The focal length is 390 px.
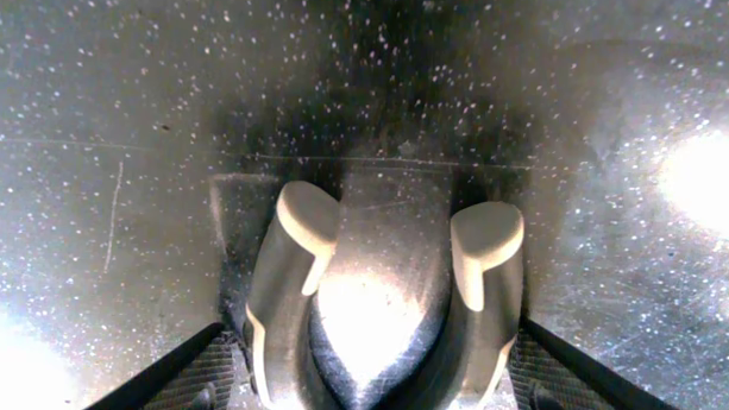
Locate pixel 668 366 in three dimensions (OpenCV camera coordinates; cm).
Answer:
(8.0, 4.3, 10.2)

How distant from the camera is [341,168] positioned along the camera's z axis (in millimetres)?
73

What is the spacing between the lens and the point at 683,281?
8.7 cm

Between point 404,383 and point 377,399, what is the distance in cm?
1.0

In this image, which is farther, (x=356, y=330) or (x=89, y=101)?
(x=356, y=330)

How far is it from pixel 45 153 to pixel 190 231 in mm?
30

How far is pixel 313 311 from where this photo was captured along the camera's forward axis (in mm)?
91

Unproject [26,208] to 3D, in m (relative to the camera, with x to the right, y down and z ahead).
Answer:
(-0.069, 0.001, 0.077)

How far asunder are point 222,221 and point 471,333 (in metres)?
0.055

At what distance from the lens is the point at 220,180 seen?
0.074 meters

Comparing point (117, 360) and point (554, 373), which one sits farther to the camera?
point (117, 360)

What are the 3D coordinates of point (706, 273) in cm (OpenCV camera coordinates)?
(7.7, 1.5, 8.7)

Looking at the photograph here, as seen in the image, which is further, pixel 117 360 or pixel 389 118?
pixel 117 360

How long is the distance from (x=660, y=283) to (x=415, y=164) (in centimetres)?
6.5

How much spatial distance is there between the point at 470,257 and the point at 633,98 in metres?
0.040

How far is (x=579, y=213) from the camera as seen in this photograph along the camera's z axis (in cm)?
7.9

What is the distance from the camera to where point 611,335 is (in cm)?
9.6

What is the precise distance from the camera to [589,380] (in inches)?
2.55

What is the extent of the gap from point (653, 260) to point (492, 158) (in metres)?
0.046

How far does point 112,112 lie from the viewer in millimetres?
68

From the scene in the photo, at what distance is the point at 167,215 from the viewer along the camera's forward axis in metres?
0.078
